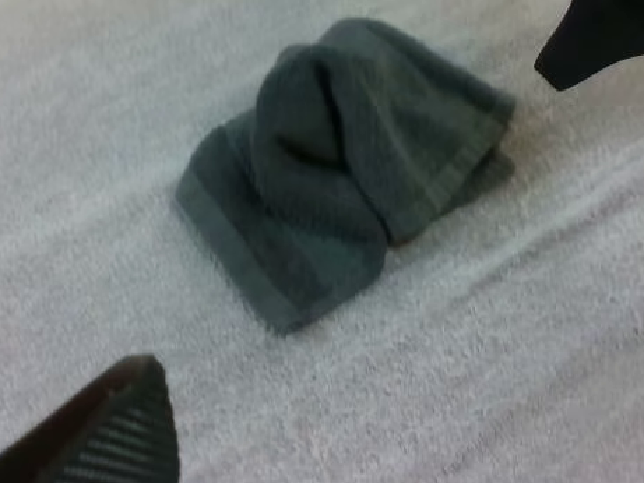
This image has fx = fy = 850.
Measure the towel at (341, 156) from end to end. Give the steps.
True size ≈ 18.9 cm
Endpoints: (216, 254), (456, 67)
Size in the image = √((456 − 216)² + (254 − 67)²) = 304 px
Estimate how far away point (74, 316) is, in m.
0.444
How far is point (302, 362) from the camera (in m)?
0.444
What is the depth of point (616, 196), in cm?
52.8
